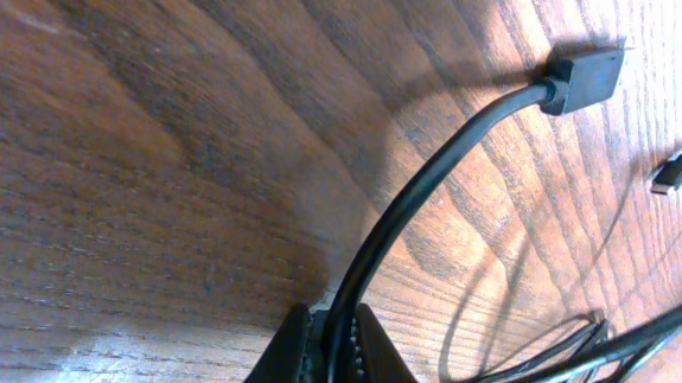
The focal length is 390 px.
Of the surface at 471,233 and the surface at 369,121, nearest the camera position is the surface at 369,121.
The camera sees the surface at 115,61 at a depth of 5.0 centimeters.
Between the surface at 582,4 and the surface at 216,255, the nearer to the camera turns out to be the surface at 216,255.
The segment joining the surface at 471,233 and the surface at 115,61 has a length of 10.6 centimeters.
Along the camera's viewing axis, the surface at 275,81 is 6.4 centimeters out.
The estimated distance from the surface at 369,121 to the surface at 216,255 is 4.0 centimeters.
